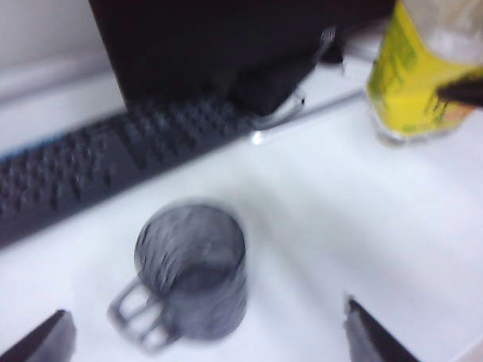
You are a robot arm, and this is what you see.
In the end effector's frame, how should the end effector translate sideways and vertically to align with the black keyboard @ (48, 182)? The gripper should go 21 cm left and 13 cm down.
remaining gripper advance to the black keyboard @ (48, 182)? Around 28 cm forward.
